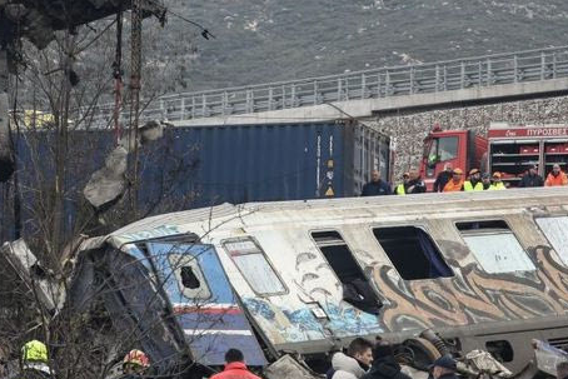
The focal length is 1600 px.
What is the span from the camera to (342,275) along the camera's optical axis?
18859 millimetres

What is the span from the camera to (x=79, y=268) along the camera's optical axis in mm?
18264

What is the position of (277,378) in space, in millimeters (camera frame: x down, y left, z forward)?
(1980, 72, 16716)

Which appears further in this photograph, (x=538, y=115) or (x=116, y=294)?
(x=538, y=115)

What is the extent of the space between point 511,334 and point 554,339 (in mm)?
565

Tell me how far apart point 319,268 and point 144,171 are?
539 inches

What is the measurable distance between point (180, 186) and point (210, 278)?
14372 millimetres

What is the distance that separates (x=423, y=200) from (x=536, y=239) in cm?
149

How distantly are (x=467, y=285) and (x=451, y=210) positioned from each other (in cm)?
124

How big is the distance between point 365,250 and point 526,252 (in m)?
2.24

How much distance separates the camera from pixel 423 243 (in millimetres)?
19499

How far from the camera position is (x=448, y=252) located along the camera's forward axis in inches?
763

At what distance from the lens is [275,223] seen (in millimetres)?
18903

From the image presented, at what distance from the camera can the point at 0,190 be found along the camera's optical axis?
99.0ft

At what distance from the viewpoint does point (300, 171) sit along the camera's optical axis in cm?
3235

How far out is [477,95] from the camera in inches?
2347

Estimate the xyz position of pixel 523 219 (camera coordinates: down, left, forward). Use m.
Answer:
(0.38, -3.03, 20.25)

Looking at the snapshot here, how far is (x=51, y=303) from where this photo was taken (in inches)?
606

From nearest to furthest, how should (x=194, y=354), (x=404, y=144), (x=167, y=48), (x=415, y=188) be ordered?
(x=194, y=354)
(x=415, y=188)
(x=167, y=48)
(x=404, y=144)

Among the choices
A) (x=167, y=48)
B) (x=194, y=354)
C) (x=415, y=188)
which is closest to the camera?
(x=194, y=354)

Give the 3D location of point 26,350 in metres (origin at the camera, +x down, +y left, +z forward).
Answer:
(1.28, 2.04, 12.61)

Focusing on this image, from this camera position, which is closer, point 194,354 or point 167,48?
point 194,354
